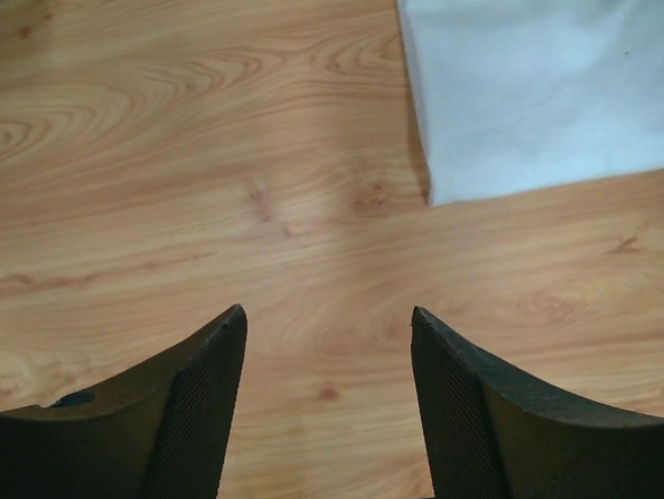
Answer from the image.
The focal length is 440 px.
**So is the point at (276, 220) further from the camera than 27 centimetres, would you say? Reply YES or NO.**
YES

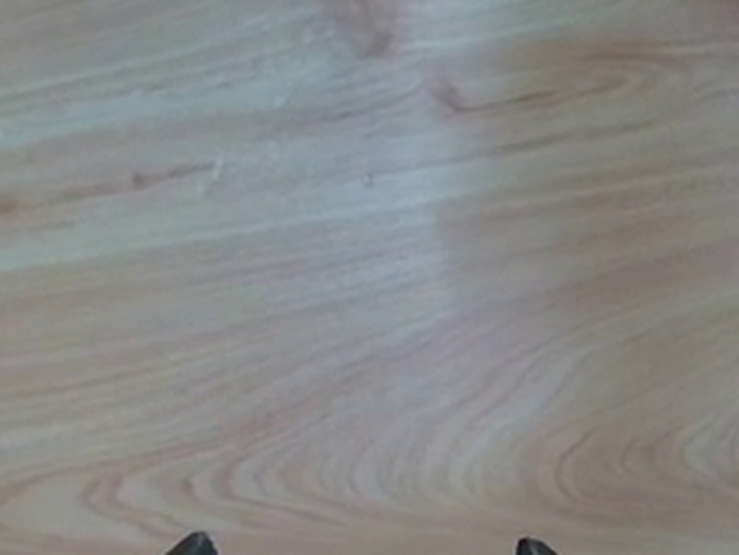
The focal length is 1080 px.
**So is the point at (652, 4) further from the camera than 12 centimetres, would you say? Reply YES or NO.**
YES

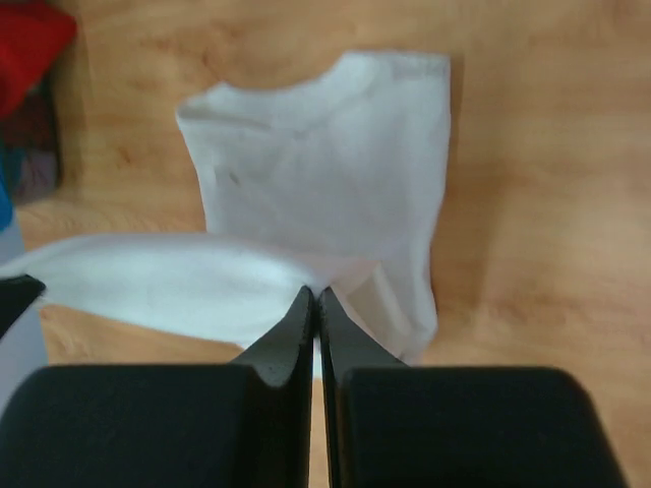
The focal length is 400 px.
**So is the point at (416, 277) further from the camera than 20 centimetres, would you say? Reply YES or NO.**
YES

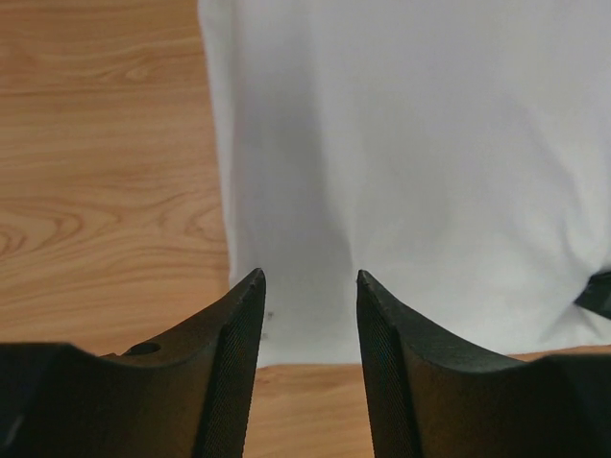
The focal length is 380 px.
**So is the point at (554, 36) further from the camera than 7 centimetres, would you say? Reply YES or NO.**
YES

